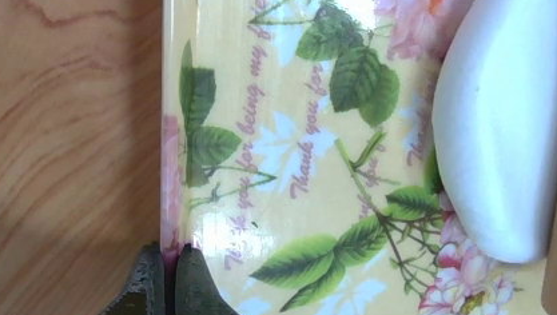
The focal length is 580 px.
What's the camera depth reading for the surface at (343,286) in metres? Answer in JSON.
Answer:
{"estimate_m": 0.173}
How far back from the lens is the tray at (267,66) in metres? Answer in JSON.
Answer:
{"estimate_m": 0.145}
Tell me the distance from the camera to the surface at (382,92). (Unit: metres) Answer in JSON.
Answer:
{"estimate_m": 0.161}
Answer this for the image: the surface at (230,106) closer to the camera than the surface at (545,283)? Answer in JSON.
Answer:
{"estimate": true}
